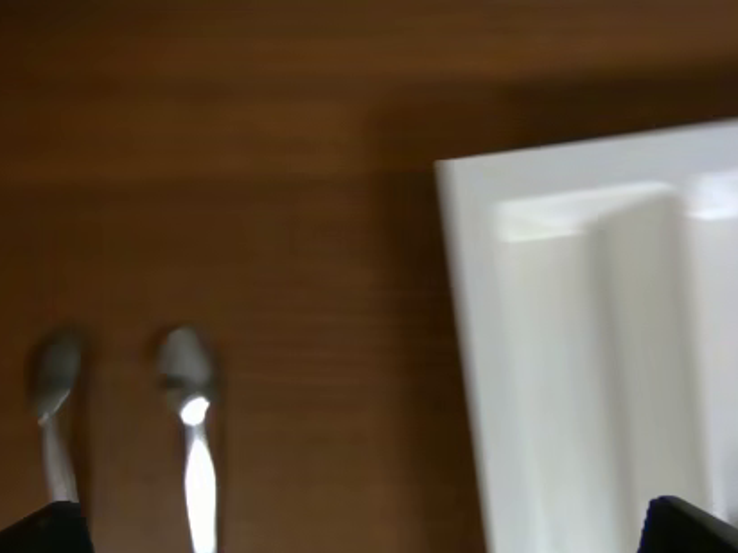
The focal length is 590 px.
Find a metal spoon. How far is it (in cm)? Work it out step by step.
Position in the image: (185, 365)
Endpoints: (178, 329), (217, 545)
Apparent size = sqrt((217 - 178)**2 + (545 - 329)**2) = 219 px
Physical size ~ 11.1 cm
Distance = focal length * physical size / apparent size = 590 * 11.1 / 219 = 29.9 cm
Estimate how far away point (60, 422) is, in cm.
29.7
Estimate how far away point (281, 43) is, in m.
0.283
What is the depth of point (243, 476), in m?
0.294
